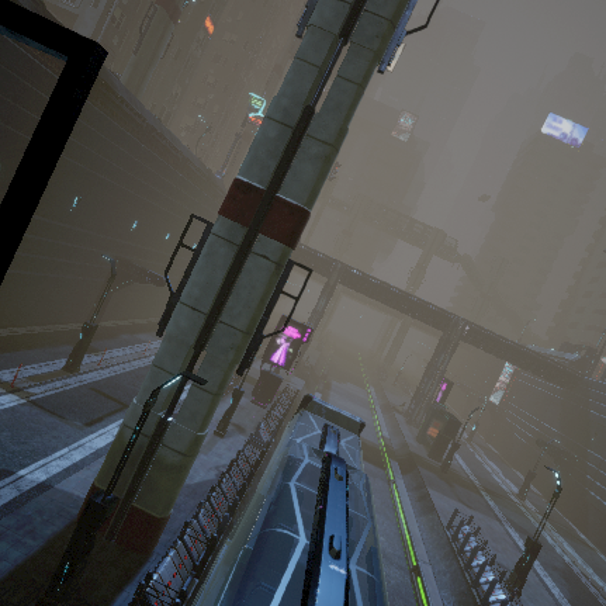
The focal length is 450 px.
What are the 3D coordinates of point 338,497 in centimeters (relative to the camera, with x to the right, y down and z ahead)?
(66, 355, 827)

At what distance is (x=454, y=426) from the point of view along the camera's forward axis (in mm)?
35371

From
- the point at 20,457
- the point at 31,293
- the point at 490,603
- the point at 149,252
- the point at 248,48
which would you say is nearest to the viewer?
the point at 20,457

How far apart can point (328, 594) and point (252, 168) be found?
9.69 meters

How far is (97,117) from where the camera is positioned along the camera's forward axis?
22533 mm

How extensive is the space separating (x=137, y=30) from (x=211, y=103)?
61.6 ft

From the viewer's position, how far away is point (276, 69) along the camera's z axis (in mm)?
54080

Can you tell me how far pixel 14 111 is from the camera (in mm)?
18086

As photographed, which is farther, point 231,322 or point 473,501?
point 473,501

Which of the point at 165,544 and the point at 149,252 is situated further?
the point at 149,252

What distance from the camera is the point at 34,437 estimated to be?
1538 centimetres

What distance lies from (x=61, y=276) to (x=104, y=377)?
6926 mm

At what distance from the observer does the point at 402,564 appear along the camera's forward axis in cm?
2021

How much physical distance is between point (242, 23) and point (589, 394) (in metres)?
58.1

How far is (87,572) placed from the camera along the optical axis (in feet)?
36.2

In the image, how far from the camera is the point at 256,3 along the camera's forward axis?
186 feet

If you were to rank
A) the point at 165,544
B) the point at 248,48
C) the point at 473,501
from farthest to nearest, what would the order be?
1. the point at 248,48
2. the point at 473,501
3. the point at 165,544

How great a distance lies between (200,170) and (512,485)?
38686 mm

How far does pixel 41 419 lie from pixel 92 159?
13.6 m

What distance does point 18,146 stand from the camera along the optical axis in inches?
750

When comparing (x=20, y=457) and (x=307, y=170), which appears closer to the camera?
(x=307, y=170)

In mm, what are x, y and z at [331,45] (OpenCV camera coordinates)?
(765, -6846, 11841)

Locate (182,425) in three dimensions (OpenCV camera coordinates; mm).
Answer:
(-3183, 3236, 12118)
